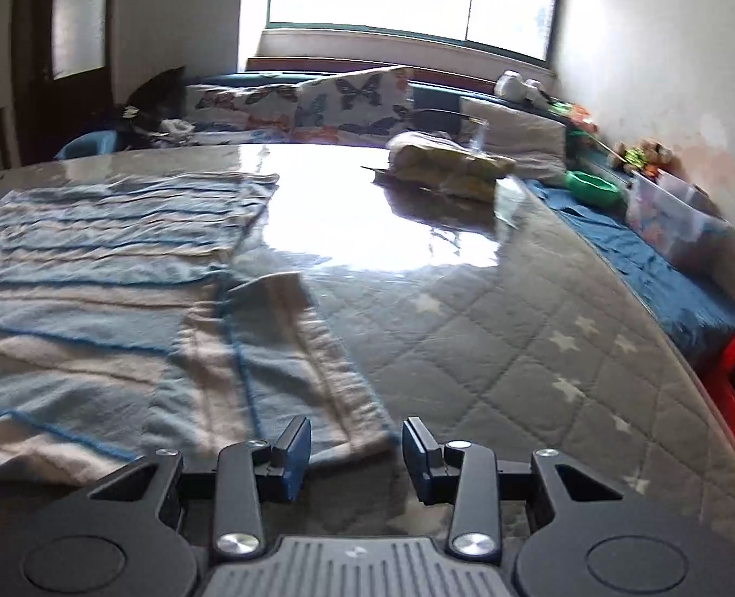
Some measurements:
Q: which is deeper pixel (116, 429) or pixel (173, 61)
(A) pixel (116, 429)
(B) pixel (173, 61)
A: B
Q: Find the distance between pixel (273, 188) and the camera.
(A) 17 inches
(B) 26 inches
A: A
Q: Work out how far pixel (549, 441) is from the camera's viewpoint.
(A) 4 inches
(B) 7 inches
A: B
